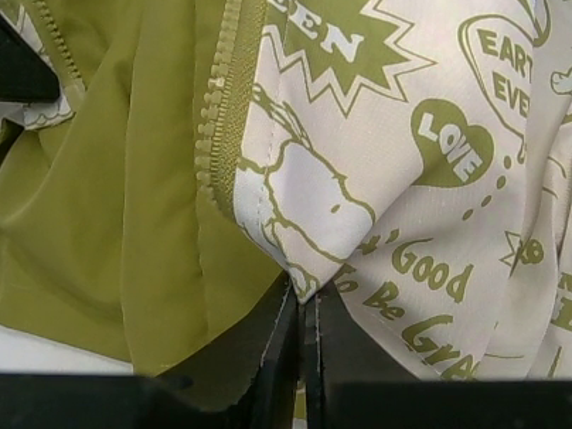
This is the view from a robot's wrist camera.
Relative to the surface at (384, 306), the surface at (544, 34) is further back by 2.7 in.
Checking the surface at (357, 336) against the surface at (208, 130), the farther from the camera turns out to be the surface at (208, 130).
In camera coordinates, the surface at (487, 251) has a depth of 5.5 in.
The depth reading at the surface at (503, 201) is 5.4 in.
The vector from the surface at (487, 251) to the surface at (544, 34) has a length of 4.3 in.
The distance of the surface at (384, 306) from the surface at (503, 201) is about 1.6 in.
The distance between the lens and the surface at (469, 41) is 4.9 in.
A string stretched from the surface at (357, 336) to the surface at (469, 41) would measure 2.9 in.
